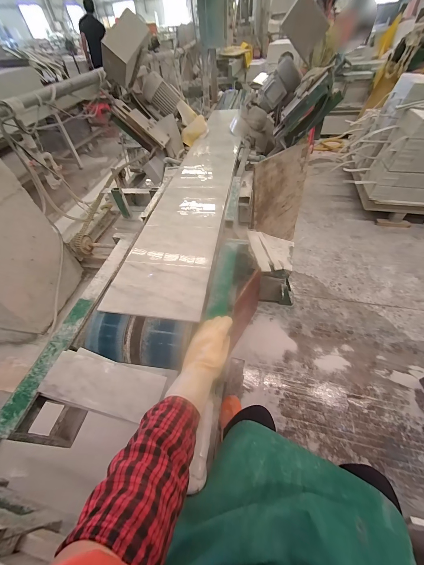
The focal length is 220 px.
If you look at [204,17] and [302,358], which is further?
[204,17]

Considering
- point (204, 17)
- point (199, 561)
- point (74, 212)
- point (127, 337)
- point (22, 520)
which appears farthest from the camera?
point (74, 212)

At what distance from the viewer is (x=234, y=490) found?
1.355 ft

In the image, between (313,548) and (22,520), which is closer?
(313,548)

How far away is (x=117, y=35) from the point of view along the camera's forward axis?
106.7 cm

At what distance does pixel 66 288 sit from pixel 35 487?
106.7cm

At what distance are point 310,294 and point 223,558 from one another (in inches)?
54.21

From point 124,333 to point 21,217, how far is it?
3.734 feet

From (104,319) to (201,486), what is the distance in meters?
0.46

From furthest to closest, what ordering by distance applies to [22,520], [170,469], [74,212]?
[74,212] → [22,520] → [170,469]

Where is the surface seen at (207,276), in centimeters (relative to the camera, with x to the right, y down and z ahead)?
(-1.5, -1.9, 68.7)

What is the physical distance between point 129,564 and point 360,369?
1.32 meters

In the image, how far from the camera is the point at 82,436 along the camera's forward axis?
45.08 inches

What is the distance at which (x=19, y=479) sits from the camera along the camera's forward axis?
1016mm

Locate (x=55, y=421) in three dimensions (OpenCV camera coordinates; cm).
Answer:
(-45.6, 40.4, 63.1)

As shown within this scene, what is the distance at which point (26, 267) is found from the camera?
126.0cm

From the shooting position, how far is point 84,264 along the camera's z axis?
1.68 metres

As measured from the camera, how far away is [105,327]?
0.62 m

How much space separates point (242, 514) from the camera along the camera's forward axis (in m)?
0.36

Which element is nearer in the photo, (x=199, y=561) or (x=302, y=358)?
(x=199, y=561)

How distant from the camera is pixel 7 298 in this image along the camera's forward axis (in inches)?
45.91

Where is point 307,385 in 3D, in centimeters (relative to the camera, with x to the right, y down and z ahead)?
(50.0, 54.0, 113.2)

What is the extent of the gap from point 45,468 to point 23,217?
4.302 feet
